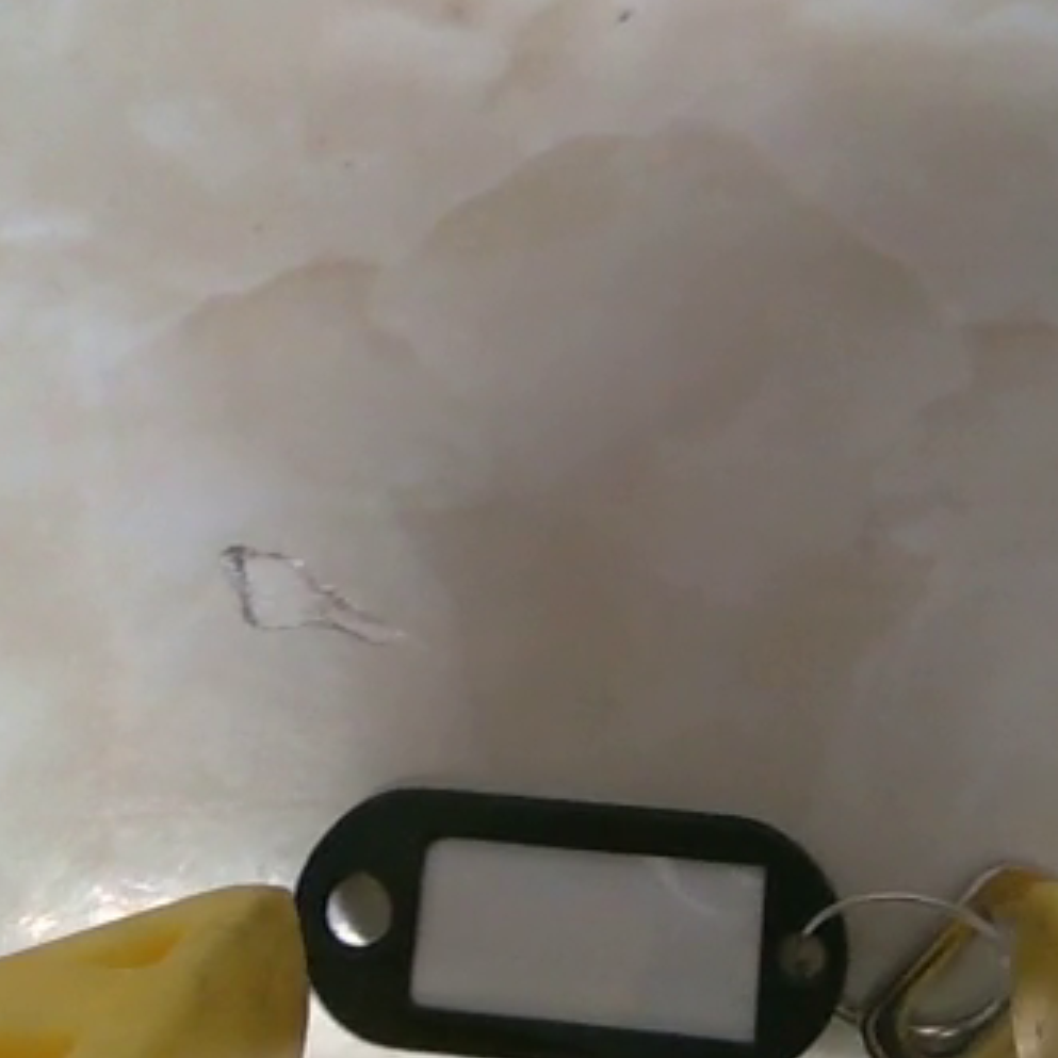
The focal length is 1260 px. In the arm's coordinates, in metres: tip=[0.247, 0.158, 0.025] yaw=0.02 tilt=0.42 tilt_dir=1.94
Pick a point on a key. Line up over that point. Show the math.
Key: at (592, 931)
Where the gripper would land: (690, 860)
Error right in the picture ≈ -0.009 m
Error up in the picture ≈ -0.007 m
Picture right, in the arm's axes = (cos(yaw), sin(yaw)) = (cos(0.02), sin(0.02)) = (1.000, 0.020)
Picture up, in the arm's axes = (-sin(yaw), cos(yaw)) = (-0.020, 1.000)
Move = error right × picture right + error up × picture up = -0.009 × (1.000, 0.020) + (-0.007) × (-0.020, 1.000) = (-0.009, -0.007) m
Target = tip + move = (0.247, 0.158) + (-0.009, -0.007) = (0.238, 0.151) m
Distance to move = √((-0.009)² + (-0.007)²) = 0.011 m
Already lined up (within 0.02 m)? 0.011 < 0.02, so yes
